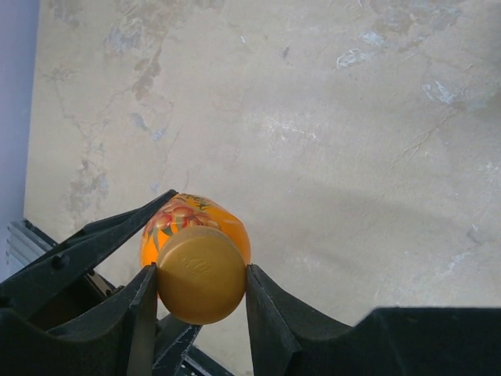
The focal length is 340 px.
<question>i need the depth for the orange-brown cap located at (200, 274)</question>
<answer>137 mm</answer>
